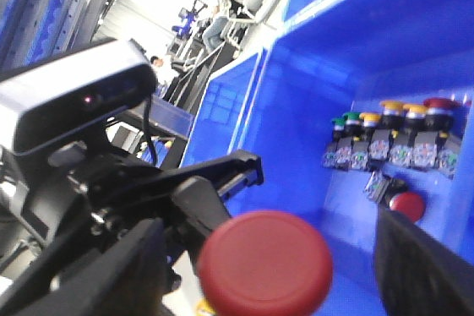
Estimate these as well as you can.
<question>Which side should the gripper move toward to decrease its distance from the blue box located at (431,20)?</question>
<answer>right</answer>
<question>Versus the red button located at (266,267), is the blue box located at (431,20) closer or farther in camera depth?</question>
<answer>farther</answer>
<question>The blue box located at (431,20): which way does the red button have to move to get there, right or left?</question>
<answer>right</answer>
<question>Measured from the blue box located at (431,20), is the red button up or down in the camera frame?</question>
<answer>down</answer>
